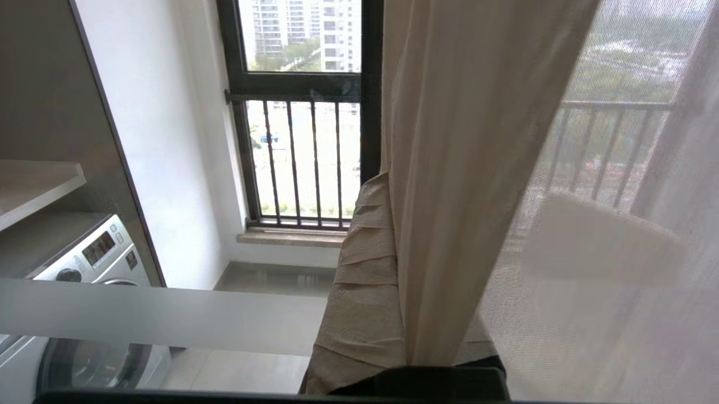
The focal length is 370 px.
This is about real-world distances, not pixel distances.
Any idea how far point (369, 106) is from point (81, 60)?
102.8 cm.
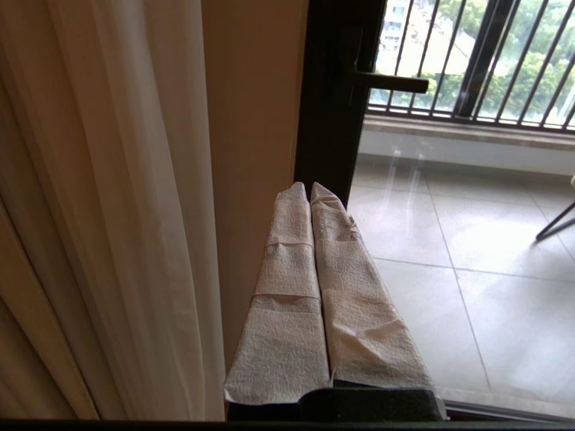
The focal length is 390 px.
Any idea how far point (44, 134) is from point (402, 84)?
45.0 cm.
